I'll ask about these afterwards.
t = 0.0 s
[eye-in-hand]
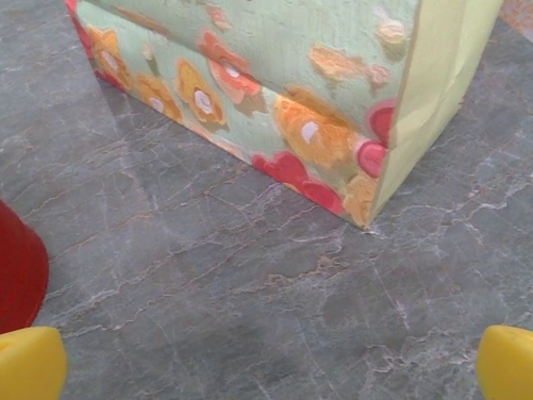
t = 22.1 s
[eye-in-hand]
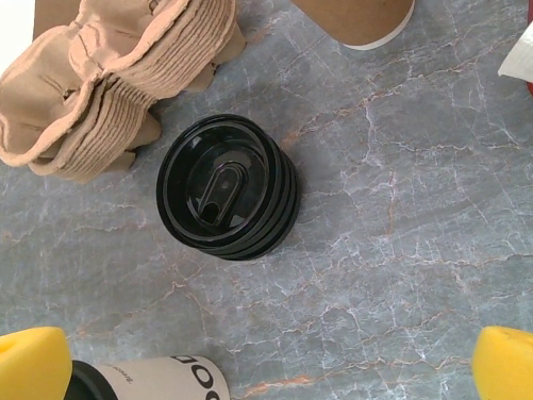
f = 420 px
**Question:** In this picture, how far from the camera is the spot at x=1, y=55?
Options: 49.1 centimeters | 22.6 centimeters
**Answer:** 49.1 centimeters

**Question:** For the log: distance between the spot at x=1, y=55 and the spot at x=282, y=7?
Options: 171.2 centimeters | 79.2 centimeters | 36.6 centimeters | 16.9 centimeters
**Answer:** 36.6 centimeters

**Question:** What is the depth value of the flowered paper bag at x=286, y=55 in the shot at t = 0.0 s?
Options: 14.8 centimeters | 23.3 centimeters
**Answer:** 14.8 centimeters

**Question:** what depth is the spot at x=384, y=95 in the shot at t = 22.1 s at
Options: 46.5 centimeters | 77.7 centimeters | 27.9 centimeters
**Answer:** 27.9 centimeters

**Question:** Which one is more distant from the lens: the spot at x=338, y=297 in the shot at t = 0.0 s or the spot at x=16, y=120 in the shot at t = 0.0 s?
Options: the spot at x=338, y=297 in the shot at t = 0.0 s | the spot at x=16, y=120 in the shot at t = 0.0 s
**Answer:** the spot at x=16, y=120 in the shot at t = 0.0 s

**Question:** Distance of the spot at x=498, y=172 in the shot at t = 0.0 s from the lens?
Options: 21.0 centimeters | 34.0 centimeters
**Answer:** 21.0 centimeters

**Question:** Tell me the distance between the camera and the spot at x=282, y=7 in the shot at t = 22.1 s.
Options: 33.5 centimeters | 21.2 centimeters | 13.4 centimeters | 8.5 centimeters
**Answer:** 33.5 centimeters

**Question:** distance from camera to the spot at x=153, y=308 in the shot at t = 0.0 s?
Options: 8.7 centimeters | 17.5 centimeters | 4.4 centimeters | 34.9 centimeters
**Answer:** 17.5 centimeters

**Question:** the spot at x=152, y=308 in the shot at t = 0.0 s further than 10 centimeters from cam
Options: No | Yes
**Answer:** Yes

